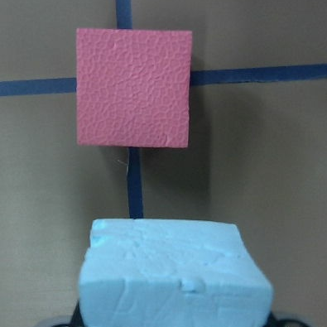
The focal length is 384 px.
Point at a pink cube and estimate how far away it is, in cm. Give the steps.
Pixel: (133, 89)
Edge pixels: (132, 147), (134, 30)
Size in pixels = √((134 − 132)² + (147 − 30)²) = 117 px
Physical size ≈ 5.9 cm
Depth = focal length × physical size ÷ size in pixels = 384 × 5.9 ÷ 117 = 19.4 cm
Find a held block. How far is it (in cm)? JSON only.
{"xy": [174, 287], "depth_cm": 11.9}
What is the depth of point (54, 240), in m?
0.27
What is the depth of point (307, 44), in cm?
25.3
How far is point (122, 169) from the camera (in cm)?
26.6
